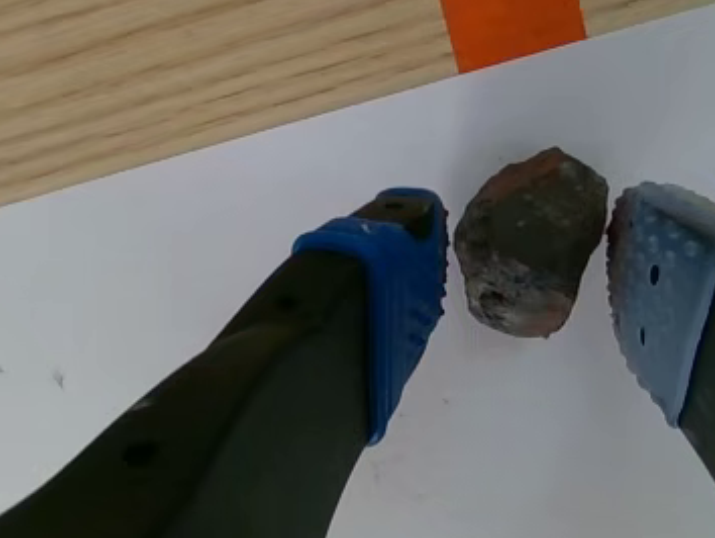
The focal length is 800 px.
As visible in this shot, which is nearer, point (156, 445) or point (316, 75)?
point (156, 445)

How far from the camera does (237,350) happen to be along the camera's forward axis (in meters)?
0.093

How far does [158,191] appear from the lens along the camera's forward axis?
0.438ft

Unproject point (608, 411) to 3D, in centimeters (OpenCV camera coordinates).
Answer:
(4.4, 2.5, 13.7)

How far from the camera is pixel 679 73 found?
11.7cm

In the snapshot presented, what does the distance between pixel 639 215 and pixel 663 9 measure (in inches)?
1.27

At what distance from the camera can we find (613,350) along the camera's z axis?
0.133 meters

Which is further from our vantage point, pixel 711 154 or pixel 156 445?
pixel 711 154

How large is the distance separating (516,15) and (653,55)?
0.022m

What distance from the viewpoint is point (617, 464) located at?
0.140 metres

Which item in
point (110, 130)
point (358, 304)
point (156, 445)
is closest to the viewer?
point (156, 445)

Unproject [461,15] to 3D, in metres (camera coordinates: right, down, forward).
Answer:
(0.016, -0.039, 0.119)

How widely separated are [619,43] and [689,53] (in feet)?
0.037

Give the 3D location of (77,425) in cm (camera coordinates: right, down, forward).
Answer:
(-4.9, 2.7, 14.9)

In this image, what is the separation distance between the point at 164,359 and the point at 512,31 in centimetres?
8.0

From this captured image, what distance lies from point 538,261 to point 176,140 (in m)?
0.061

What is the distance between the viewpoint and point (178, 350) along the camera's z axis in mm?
142

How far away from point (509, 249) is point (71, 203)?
2.85 inches

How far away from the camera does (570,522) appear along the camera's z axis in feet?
0.475

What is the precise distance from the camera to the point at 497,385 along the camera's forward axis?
0.451 ft

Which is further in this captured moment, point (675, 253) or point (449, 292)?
point (449, 292)

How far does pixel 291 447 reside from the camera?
9.5 centimetres

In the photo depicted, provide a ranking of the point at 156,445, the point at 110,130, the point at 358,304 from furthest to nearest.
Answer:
the point at 110,130, the point at 358,304, the point at 156,445
